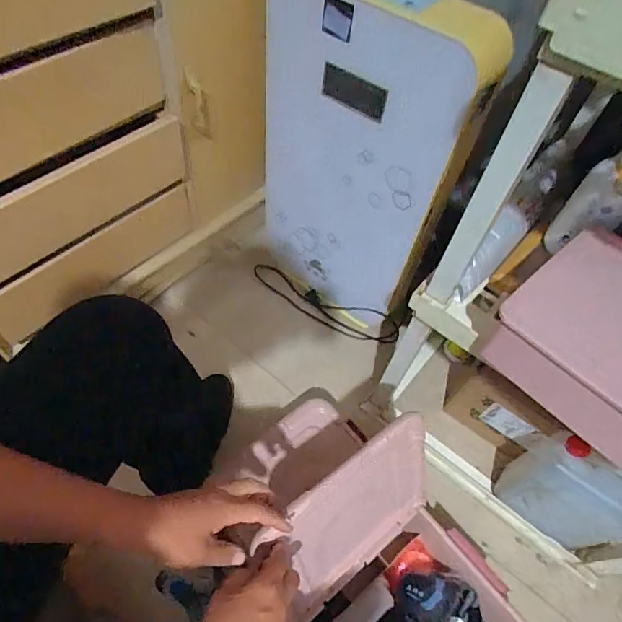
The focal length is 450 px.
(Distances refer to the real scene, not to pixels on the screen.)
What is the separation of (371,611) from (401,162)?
693 millimetres

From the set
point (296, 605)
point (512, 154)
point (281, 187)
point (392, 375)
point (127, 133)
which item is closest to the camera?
point (512, 154)

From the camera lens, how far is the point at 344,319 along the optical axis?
1052 mm

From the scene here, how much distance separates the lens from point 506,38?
58.5 cm

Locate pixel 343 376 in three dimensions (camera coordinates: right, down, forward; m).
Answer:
(0.068, 0.140, 0.971)

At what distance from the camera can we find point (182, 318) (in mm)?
999

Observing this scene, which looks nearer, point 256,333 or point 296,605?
point 296,605

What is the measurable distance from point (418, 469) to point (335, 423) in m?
0.167

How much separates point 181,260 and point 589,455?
84.0 cm

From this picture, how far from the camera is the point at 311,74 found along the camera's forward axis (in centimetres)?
71.6

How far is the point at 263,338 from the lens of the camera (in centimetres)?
104.3

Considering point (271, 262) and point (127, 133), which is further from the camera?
point (271, 262)

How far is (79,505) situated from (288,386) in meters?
0.616

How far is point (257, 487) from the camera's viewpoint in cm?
46.8

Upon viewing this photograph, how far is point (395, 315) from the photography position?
3.163ft

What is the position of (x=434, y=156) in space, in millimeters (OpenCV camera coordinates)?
(173, -220, 672)

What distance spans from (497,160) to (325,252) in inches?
20.92

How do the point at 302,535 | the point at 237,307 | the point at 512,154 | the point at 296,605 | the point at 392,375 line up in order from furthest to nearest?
the point at 237,307 → the point at 392,375 → the point at 296,605 → the point at 302,535 → the point at 512,154

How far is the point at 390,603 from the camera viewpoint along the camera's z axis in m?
0.688

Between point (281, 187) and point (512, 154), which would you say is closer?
point (512, 154)

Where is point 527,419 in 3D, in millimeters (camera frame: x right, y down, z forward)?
(377, 191, 811)

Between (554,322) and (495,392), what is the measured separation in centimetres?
25.1

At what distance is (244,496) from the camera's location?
0.458 metres
